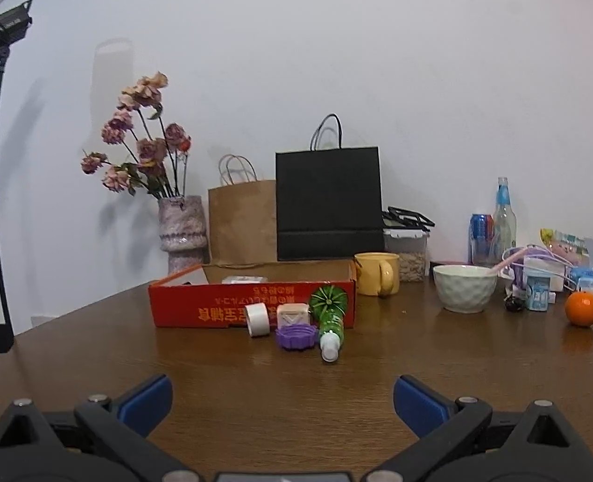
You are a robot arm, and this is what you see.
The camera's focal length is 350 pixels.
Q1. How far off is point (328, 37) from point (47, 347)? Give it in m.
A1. 1.011 m.

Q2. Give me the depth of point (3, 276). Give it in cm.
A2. 123.4 cm.

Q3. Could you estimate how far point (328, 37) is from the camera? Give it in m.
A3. 0.887 m.

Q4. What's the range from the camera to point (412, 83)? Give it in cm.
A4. 85.7 cm.

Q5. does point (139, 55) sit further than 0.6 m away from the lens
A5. Yes.

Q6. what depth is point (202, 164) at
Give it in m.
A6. 0.991 m.

